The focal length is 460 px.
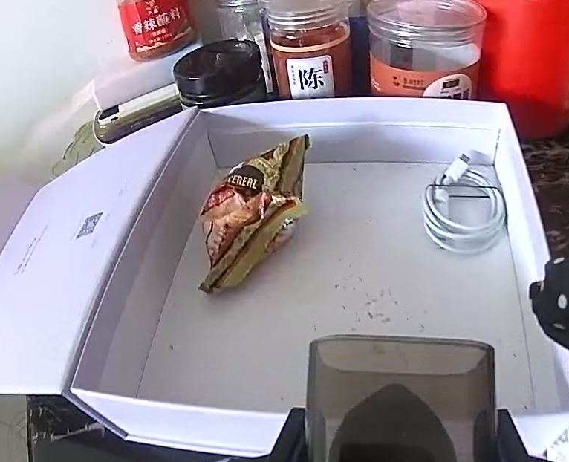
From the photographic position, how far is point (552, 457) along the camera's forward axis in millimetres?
163

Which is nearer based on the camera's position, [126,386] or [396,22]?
[126,386]

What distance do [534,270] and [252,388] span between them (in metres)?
0.160

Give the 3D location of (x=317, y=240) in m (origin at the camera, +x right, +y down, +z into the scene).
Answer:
(0.022, 0.006, 0.298)

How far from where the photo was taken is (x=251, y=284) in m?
0.283

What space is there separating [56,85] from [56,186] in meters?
0.142

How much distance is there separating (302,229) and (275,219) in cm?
4.4

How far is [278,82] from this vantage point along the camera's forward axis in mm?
353

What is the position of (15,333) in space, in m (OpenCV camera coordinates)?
(-0.176, 0.056, 0.251)

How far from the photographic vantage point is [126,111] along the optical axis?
0.440 metres

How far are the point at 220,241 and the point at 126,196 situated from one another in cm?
7.3

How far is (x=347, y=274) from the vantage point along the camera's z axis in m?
0.274

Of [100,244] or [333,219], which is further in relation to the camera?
[333,219]

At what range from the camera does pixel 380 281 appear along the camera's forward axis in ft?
0.871

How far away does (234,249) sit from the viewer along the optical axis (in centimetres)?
27.1

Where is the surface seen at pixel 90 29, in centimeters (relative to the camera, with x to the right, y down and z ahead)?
(-22.2, -22.0, 43.3)

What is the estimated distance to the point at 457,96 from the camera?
309 mm

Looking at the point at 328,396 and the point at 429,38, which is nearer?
the point at 328,396

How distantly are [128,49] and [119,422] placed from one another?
0.350 meters

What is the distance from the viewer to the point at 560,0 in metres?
0.251

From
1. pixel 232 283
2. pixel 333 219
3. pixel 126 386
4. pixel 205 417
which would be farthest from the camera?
pixel 333 219

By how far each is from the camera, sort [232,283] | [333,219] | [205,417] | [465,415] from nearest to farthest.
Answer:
1. [465,415]
2. [205,417]
3. [232,283]
4. [333,219]

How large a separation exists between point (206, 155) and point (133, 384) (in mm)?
182
